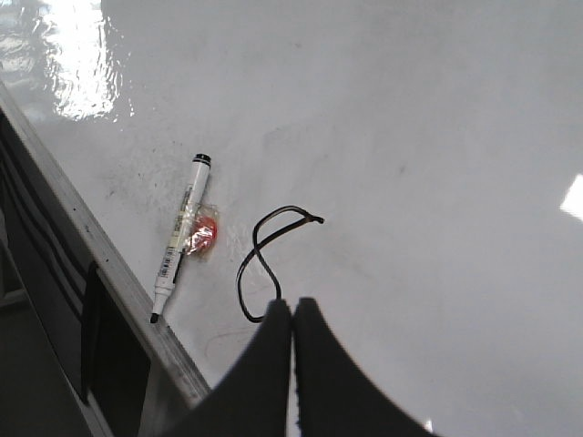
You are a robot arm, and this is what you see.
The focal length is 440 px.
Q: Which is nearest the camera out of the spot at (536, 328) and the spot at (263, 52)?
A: spot at (536, 328)
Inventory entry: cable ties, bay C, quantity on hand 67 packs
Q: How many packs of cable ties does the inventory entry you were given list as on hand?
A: 67 packs
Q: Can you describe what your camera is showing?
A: A white marker, a small red item that looks wrapped in clear plastic, and a short black cord lie on a shiny pale surface near its edge, with a dark gripper at the bottom of the view.
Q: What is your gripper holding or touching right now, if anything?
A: Nothing that can be seen
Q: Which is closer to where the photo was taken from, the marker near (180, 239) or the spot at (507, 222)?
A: spot at (507, 222)
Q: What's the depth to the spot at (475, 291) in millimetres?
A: 275
